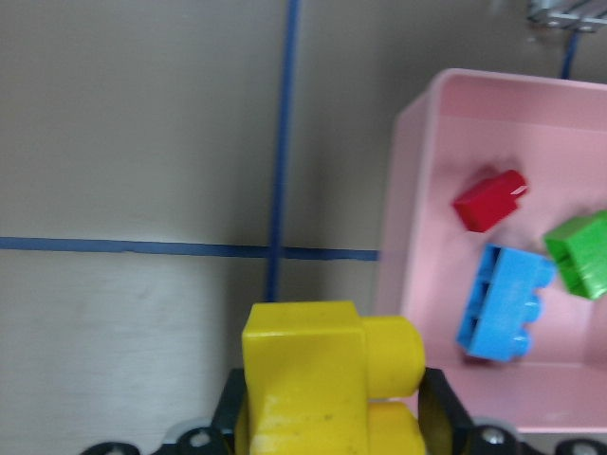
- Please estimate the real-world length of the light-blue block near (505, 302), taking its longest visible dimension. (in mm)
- Around 94 millimetres
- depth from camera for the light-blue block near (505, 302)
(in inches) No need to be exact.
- Around 14 inches
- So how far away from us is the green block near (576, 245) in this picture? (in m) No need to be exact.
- Around 0.37 metres
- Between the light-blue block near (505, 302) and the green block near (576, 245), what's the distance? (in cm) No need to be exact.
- Around 8 centimetres
